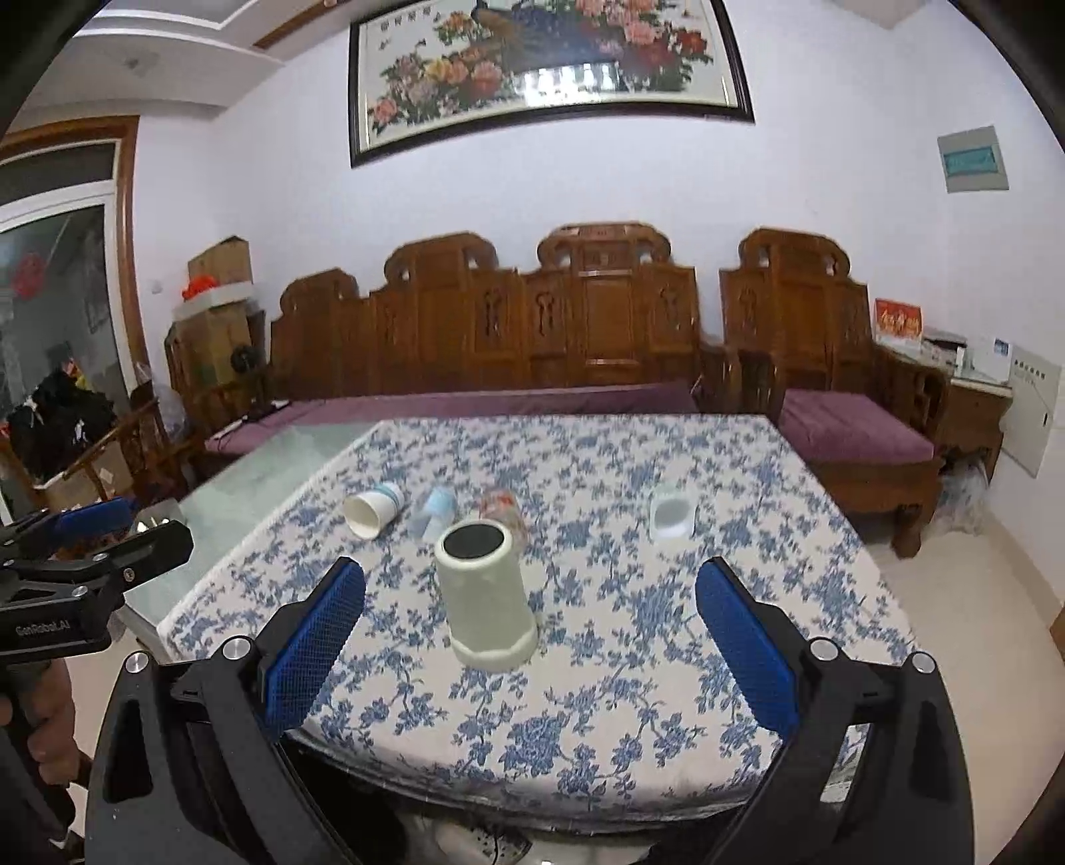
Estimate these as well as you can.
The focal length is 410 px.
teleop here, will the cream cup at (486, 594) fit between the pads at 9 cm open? yes
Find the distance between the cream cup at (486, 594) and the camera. 0.326 m
